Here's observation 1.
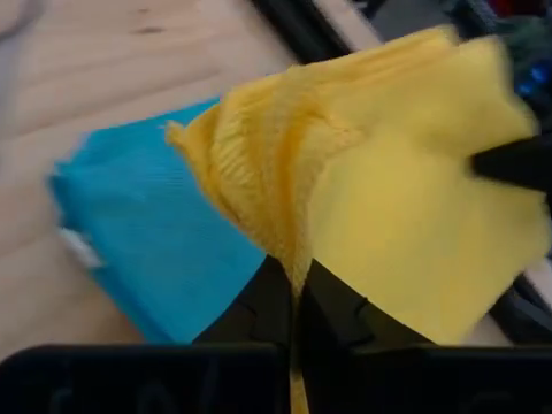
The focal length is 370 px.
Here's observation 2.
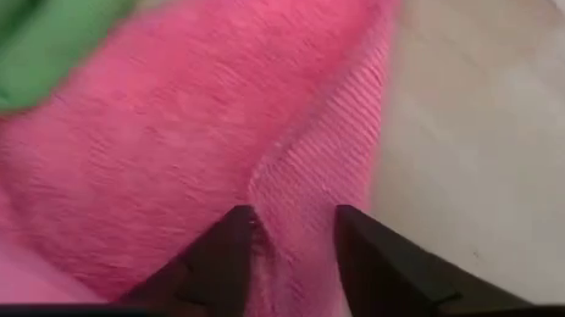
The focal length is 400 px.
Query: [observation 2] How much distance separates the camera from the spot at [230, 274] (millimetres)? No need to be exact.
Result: 72 mm
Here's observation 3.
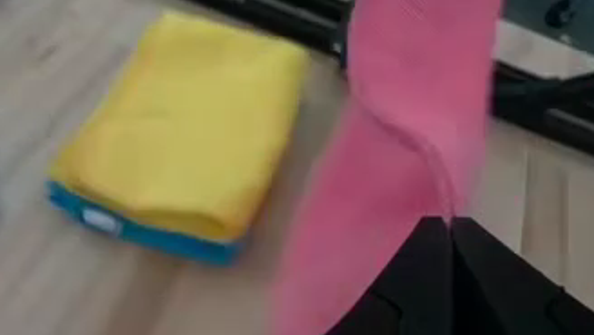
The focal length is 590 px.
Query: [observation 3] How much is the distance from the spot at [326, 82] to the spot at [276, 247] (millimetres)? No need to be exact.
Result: 194 mm
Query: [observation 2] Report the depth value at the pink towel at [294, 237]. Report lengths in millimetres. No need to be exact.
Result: 115 mm
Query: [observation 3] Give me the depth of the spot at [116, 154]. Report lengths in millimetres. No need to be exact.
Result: 439 mm
